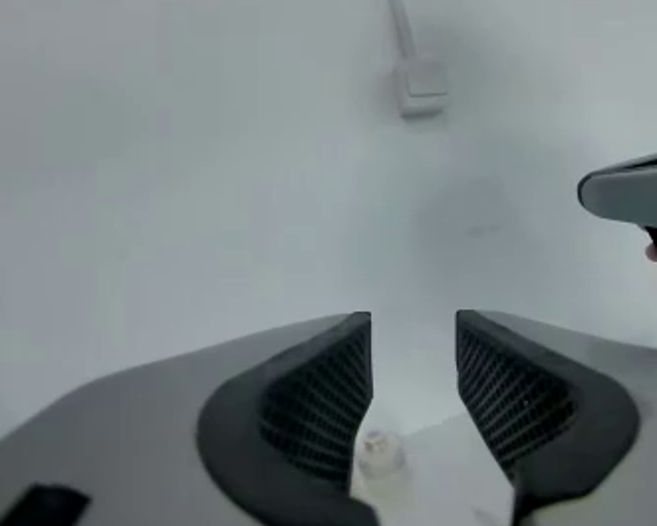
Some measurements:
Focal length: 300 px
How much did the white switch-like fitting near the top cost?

The photo doesn't show what the fitting cost, so I can't tell.

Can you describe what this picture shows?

Two dark, ridged gripper jaws reach in from the bottom toward a small, pale, translucent object, with a plain whitish surface behind them and a white box-shaped fitting near the top.

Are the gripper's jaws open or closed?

The gripper's jaws are open, with a gap between them.

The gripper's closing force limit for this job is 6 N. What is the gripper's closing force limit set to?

The closing force limit is set to 6 N.

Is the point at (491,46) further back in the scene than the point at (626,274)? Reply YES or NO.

NO.

